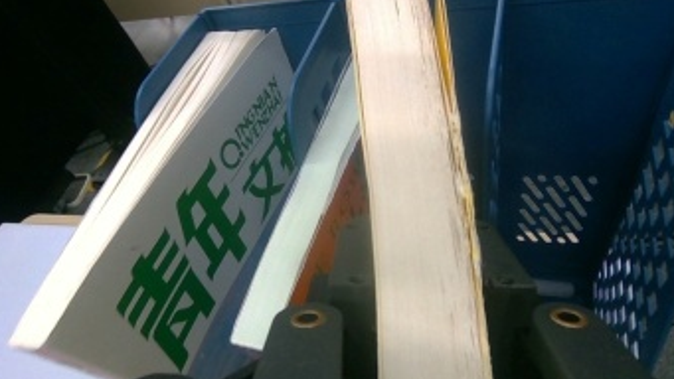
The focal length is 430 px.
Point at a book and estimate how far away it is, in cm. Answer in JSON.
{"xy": [115, 320], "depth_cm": 17.0}
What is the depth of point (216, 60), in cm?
22.6
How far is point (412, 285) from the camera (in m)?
0.075
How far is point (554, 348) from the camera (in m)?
0.065
